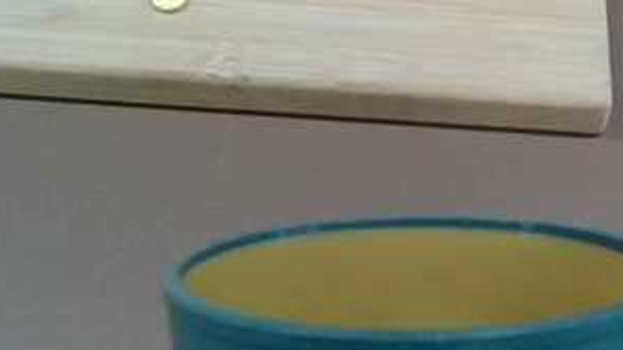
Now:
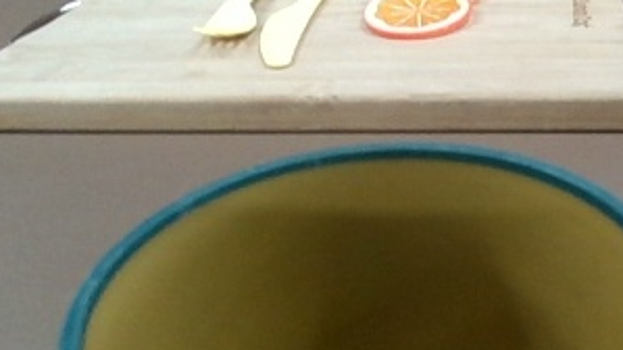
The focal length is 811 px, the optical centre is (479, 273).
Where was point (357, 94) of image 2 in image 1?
[272, 76]
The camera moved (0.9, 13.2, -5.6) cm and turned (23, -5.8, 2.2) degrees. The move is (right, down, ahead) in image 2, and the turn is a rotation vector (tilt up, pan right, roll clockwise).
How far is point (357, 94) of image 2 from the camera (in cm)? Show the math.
Match in image 1: (272, 76)
Lens distortion: small
Without the rotation = (272, 76) rotated by (-23, 5.8, -2.2) degrees = (360, 414)
Disparity in y = 414 - 94 = 320 px
Pixels from centre = 414 - 273 = 141 px
Depth = (focal length · move down - pixels from centre · move ahead) / disparity = (811 · 13.2 - 141 · (-5.6)) / 320 = (10705.2 - (-789.6)) / 320 = 11494.8 / 320 = 35.9 cm
